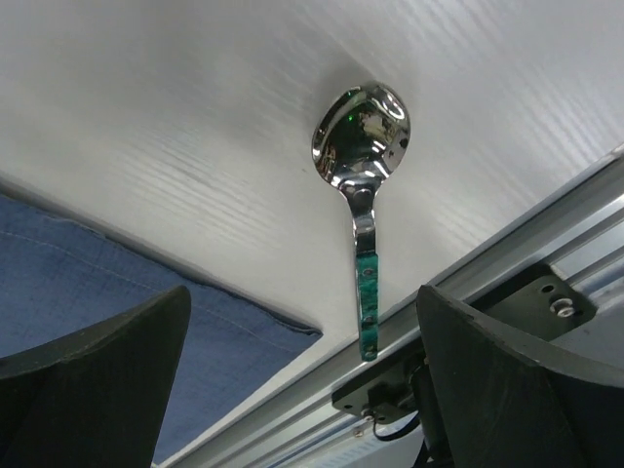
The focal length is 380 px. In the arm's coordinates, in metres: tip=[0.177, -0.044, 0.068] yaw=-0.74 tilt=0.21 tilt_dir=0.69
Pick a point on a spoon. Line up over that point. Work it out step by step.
Spoon: at (361, 140)
Where the gripper would land: (300, 206)
Error right in the image ~ 0.023 m
Error up in the image ~ 0.044 m
Image right, in the arm's axes = (cos(yaw), sin(yaw)) = (cos(-0.74), sin(-0.74)) = (0.738, -0.674)
Image up, in the arm's axes = (-sin(yaw), cos(yaw)) = (0.674, 0.738)
Move = error right * image right + error up * image up = 0.023 * (0.738, -0.674) + 0.044 * (0.674, 0.738) = (0.047, 0.017) m
New position = tip + move = (0.177, -0.044) + (0.047, 0.017) = (0.224, -0.027) m
Length of the move = sqrt(0.047**2 + 0.017**2) = 0.050 m
Lined up to begin with (within 0.02 m)? 0.050 >= 0.02, so no
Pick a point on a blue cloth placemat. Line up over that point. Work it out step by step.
Blue cloth placemat: at (68, 278)
Where the gripper would land: (300, 206)
Error right in the image ~ -0.132 m
Error up in the image ~ -0.044 m
Image right, in the arm's axes = (cos(yaw), sin(yaw)) = (cos(-0.74), sin(-0.74)) = (0.738, -0.674)
Image up, in the arm's axes = (-sin(yaw), cos(yaw)) = (0.674, 0.738)
Move = error right * image right + error up * image up = -0.132 * (0.738, -0.674) + (-0.044) * (0.674, 0.738) = (-0.127, 0.056) m
New position = tip + move = (0.177, -0.044) + (-0.127, 0.056) = (0.050, 0.012) m
Length of the move = sqrt((-0.127)**2 + 0.056**2) = 0.139 m
Lined up to begin with (within 0.02 m)? 0.139 >= 0.02, so no
